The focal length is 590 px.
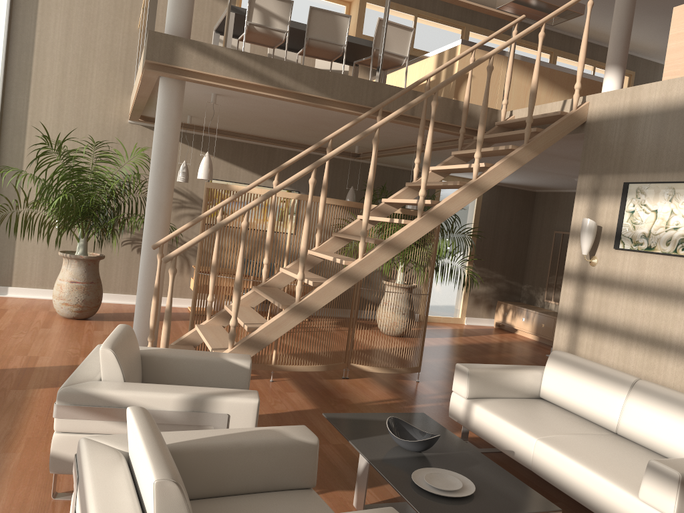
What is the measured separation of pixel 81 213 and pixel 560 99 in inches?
226

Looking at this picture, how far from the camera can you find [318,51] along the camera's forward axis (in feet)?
19.9

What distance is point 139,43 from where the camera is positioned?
681cm

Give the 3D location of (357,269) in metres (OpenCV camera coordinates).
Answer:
(0.11, 0.09, 4.12)

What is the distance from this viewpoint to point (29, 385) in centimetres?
428

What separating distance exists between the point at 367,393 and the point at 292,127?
338 centimetres

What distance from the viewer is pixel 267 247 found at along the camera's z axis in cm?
484

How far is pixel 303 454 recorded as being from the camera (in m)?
2.36

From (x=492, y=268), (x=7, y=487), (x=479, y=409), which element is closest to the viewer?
(x=7, y=487)

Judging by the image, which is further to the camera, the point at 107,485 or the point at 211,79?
the point at 211,79

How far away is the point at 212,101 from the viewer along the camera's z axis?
549cm

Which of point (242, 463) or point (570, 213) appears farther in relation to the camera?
point (570, 213)

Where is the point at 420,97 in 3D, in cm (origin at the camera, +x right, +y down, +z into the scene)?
(55, -112, 418)

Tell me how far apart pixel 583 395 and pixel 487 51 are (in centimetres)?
433

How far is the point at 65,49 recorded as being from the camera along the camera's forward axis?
289 inches

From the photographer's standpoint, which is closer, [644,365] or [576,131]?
[644,365]

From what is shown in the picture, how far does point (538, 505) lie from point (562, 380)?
5.01ft

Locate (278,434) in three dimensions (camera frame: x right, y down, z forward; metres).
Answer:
(-0.25, 0.71, 2.37)

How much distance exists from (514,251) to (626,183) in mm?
5956

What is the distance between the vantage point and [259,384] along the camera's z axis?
5.01 meters

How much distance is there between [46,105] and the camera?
7326mm

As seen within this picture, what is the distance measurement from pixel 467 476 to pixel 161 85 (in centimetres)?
364

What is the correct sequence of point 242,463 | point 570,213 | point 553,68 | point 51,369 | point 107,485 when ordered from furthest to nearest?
point 570,213
point 553,68
point 51,369
point 242,463
point 107,485
